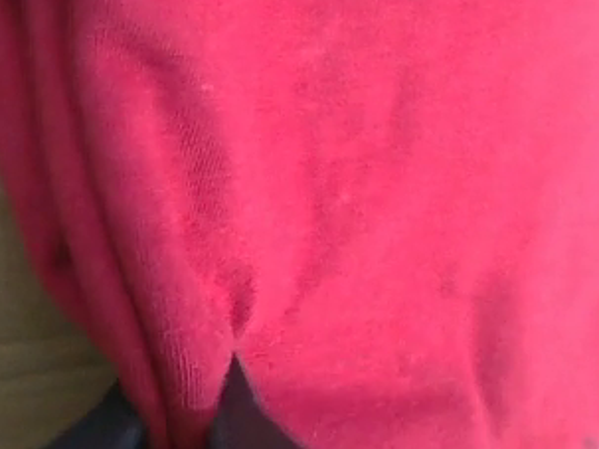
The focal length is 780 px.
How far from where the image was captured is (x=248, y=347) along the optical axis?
16.3 cm

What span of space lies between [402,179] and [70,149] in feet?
0.300

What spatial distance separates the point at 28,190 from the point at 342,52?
0.251 feet

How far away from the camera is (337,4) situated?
166mm

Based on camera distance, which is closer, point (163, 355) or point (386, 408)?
point (163, 355)

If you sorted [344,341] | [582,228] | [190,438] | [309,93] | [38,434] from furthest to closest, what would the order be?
[582,228]
[344,341]
[309,93]
[38,434]
[190,438]

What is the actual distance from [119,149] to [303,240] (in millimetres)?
58

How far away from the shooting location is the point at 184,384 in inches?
4.75

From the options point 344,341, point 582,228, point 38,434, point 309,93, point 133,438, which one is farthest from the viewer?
point 582,228

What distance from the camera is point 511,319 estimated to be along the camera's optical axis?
0.245 m

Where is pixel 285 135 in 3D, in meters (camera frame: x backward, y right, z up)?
(-0.161, -0.003, 0.018)

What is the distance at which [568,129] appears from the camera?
0.246m

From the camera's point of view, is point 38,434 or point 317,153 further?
point 317,153

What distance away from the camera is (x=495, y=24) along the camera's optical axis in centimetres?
20.5

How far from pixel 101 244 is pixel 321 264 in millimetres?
64

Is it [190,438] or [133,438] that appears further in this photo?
[190,438]

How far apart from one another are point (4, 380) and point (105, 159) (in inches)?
1.82

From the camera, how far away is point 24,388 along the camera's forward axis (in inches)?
5.43

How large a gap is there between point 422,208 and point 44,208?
0.103 meters

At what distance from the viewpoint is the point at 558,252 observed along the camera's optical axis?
25.9 cm

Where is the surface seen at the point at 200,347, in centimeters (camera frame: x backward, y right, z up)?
(-12.4, -1.6, -2.0)

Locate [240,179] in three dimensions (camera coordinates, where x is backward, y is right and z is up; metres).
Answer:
(-0.146, -0.011, 0.008)

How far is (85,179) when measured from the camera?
0.410 feet
